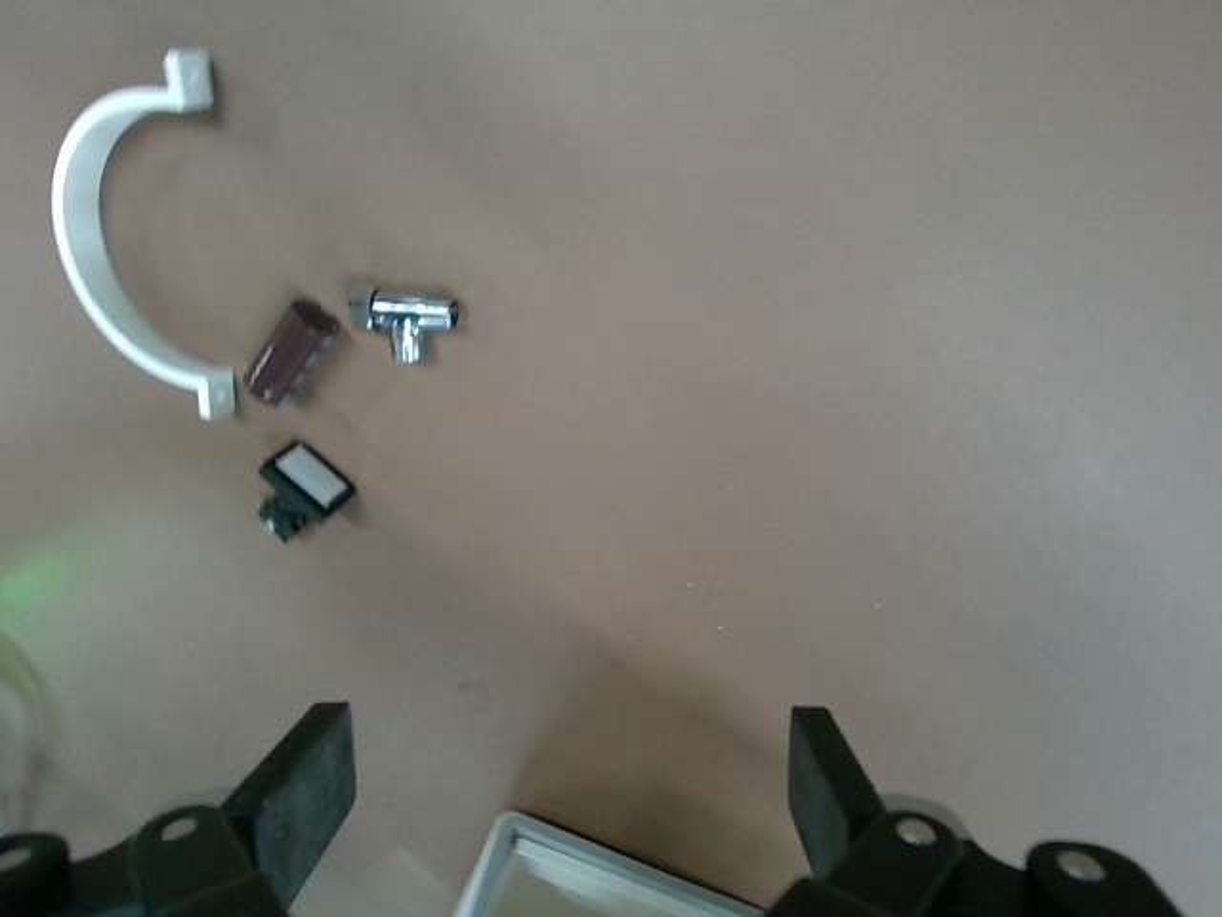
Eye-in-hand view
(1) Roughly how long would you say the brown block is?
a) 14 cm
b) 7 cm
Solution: b
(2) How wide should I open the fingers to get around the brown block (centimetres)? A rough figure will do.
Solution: 3 cm
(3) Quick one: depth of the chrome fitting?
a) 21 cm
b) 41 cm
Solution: b
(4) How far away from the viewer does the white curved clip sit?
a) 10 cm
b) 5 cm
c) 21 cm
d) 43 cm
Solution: d
